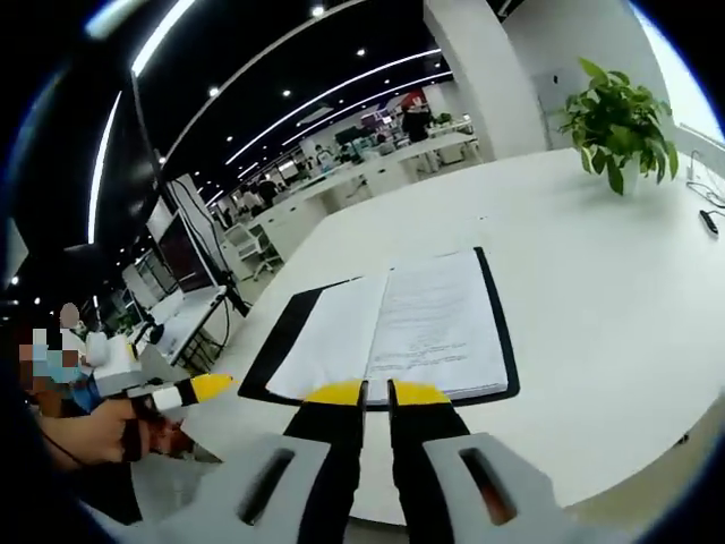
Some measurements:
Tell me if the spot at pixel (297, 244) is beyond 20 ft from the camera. No.
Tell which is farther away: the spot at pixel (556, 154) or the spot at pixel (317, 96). I'd go with the spot at pixel (317, 96).
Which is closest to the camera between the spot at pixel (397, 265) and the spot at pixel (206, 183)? It's the spot at pixel (397, 265).
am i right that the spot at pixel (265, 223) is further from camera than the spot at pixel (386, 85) No.
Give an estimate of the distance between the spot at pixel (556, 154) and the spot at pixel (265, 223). Approximately 9.9 ft.
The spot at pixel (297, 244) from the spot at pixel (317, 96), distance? Straight line: 11.9 ft.
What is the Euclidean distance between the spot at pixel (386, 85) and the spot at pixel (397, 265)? Around 21.6 ft.
